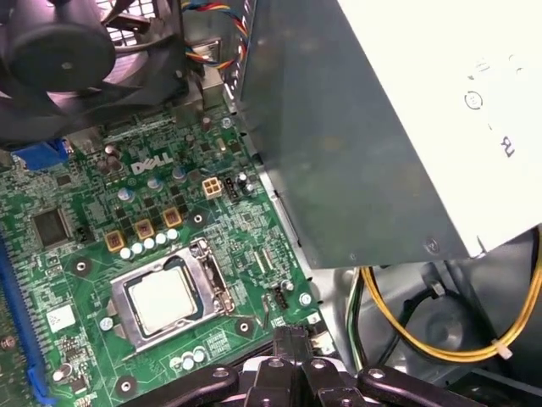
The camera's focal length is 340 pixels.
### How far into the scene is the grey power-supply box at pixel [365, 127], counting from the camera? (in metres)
I'd say 0.113 metres.

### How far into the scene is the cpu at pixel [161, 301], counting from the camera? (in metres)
I'd say 0.200 metres.

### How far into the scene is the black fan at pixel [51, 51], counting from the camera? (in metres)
I'd say 0.118 metres.

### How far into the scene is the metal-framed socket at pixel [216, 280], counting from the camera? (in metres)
I'd say 0.210 metres.

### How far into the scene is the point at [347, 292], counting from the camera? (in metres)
I'd say 0.236 metres.

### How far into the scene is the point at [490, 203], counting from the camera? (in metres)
I'd say 0.095 metres.

